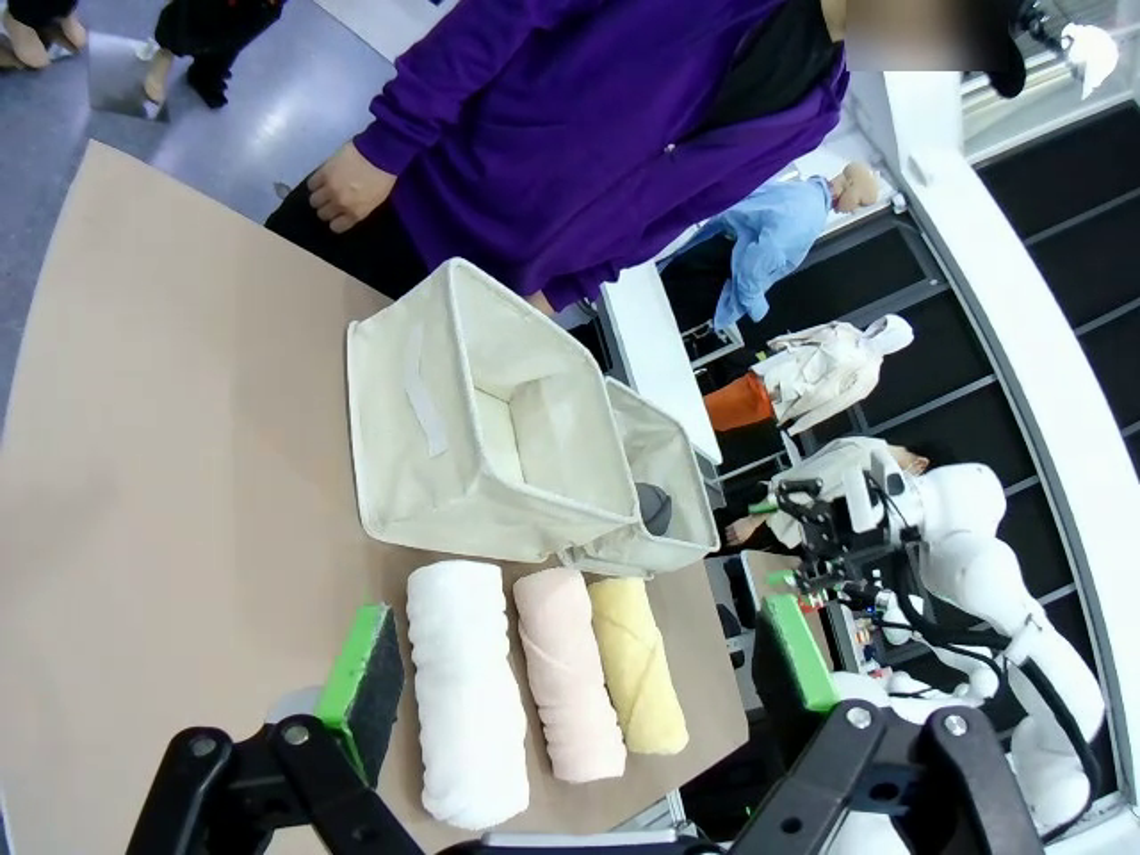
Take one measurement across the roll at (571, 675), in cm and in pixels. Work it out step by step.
Real span ≈ 7.0 cm
Endpoints: (531, 685), (600, 668)
Span in the image = √((600 − 531)² + (685 − 668)²) = 71 px
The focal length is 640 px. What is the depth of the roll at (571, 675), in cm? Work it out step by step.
Depth = focal length × real span / span in the image = 640 × 7.0 / 71 = 63.1 cm
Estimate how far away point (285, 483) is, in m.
0.46
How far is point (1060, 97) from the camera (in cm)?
350.1
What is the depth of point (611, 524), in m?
0.65
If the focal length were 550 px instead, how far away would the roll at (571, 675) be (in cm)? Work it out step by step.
Depth = focal length × real span / span in the image = 550 × 7.0 / 71 = 54.2 cm
